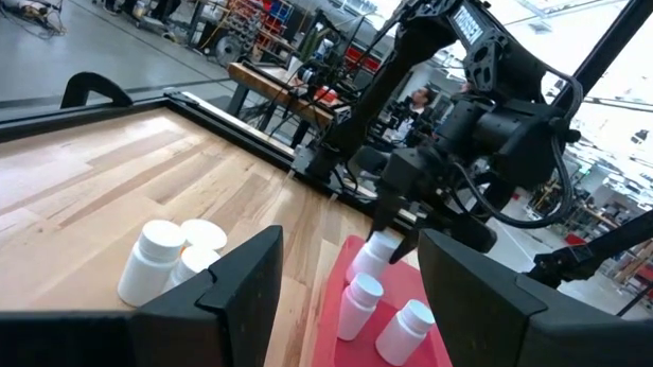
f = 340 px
Which is closer to where the photo was taken from, point (x=264, y=173) or point (x=7, y=246)?
Answer: Point (x=7, y=246)
What's the depth of point (x=229, y=290) in this frame?
Answer: 6.6cm
What's the distance to point (x=294, y=319) from the camera position?
Answer: 38.4cm
